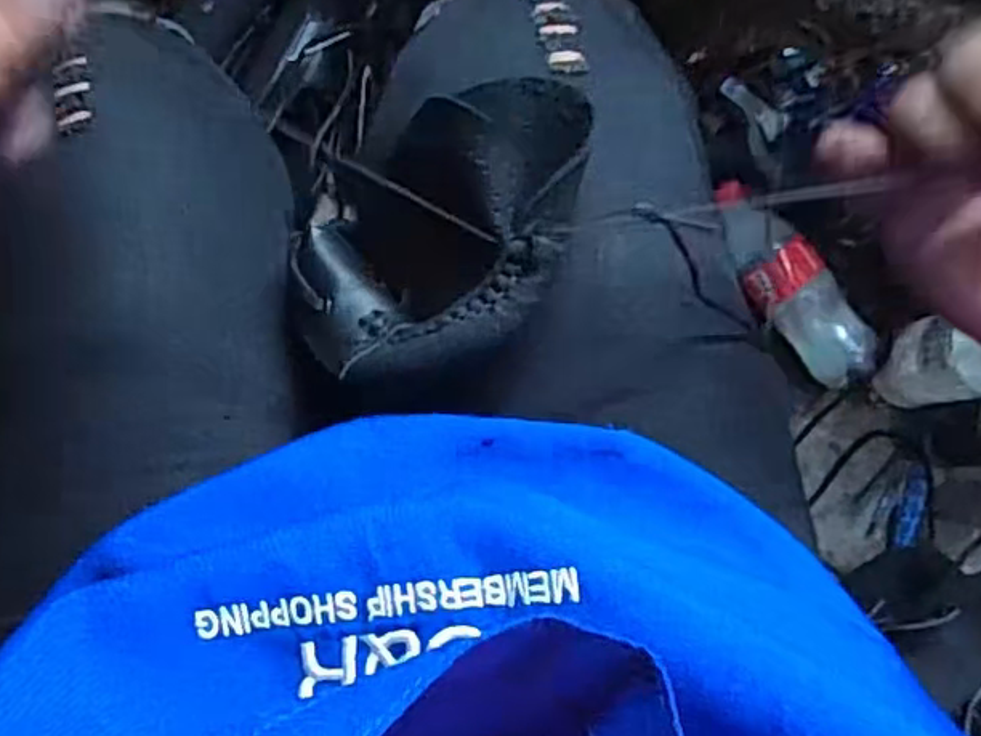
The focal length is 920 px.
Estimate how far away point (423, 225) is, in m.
0.282
